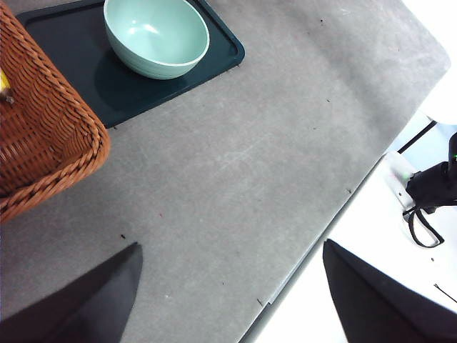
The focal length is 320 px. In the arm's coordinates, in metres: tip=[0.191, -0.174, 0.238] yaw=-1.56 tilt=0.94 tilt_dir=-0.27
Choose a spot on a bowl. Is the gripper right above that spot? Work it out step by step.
Bowl: at (154, 35)
Where the gripper would land: (150, 317)
Error right in the picture ≈ -0.043 m
Error up in the picture ≈ 0.338 m
Picture right, in the arm's axes = (cos(yaw), sin(yaw)) = (cos(-1.56), sin(-1.56)) = (0.011, -1.000)
Picture up, in the arm's axes = (-sin(yaw), cos(yaw)) = (1.000, 0.011)
Move = error right * picture right + error up * picture up = -0.043 * (0.011, -1.000) + 0.338 * (1.000, 0.011) = (0.338, 0.047) m
New position = tip + move = (0.191, -0.174) + (0.338, 0.047) = (0.529, -0.127) m
Distance to move = sqrt(0.338^2 + 0.047^2) = 0.341 m
Lined up (within 0.02 m)? 0.341 >= 0.02, so no
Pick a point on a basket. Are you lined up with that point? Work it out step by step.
Basket: at (42, 143)
Where the gripper would land: (150, 317)
Error right in the picture ≈ -0.125 m
Error up in the picture ≈ 0.146 m
Picture right, in the arm's axes = (cos(yaw), sin(yaw)) = (cos(-1.56), sin(-1.56)) = (0.011, -1.000)
Picture up, in the arm's axes = (-sin(yaw), cos(yaw)) = (1.000, 0.011)
Move = error right * picture right + error up * picture up = -0.125 * (0.011, -1.000) + 0.146 * (1.000, 0.011) = (0.145, 0.127) m
New position = tip + move = (0.191, -0.174) + (0.145, 0.127) = (0.336, -0.047) m
Distance to move = sqrt(0.145^2 + 0.127^2) = 0.193 m
Lined up (within 0.02 m)? 0.193 >= 0.02, so no
